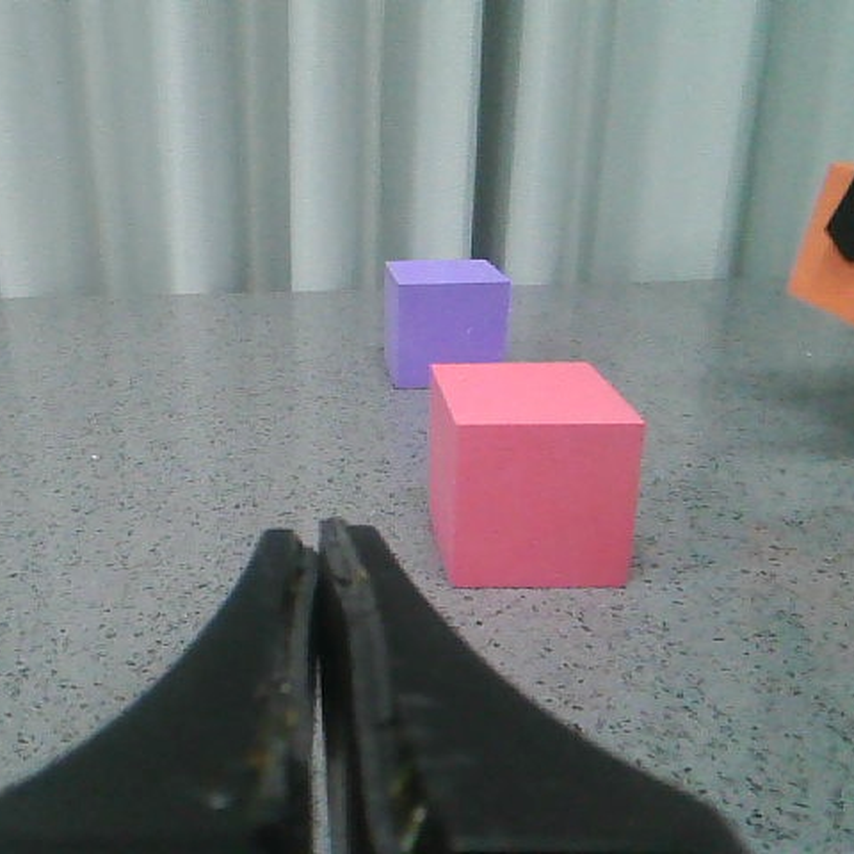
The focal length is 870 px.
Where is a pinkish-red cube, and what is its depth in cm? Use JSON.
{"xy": [536, 440], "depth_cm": 27.7}
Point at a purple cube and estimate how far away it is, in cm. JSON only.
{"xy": [445, 306], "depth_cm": 46.6}
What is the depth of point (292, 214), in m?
0.69
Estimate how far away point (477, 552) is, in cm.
29.2
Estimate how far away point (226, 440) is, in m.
0.42
